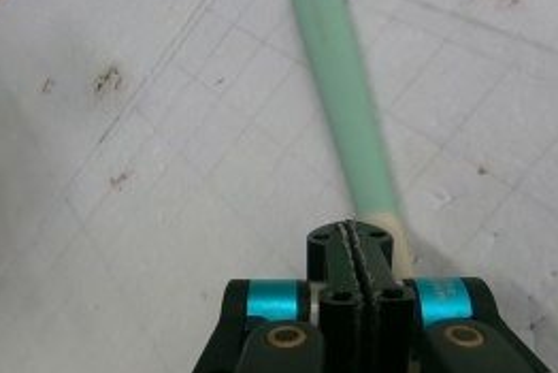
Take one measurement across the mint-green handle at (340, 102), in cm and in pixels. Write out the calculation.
Actual size ≈ 1.3 cm
Endpoints: (324, 107), (369, 94)
Apparent size = sqrt((369 - 324)^2 + (107 - 94)^2) = 47 px
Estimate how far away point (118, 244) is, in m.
0.164
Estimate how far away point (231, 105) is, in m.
0.154
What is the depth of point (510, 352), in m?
0.064
